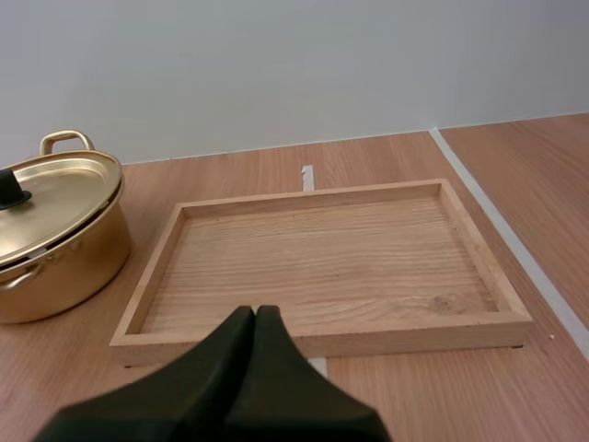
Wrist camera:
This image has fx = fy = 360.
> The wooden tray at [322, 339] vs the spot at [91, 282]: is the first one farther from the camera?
No
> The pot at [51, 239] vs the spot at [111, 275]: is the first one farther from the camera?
No
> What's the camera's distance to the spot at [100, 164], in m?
0.325 meters
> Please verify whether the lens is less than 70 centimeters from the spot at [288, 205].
Yes
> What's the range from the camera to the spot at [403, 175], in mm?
385 millimeters
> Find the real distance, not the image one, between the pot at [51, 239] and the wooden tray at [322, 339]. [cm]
19.5 centimeters
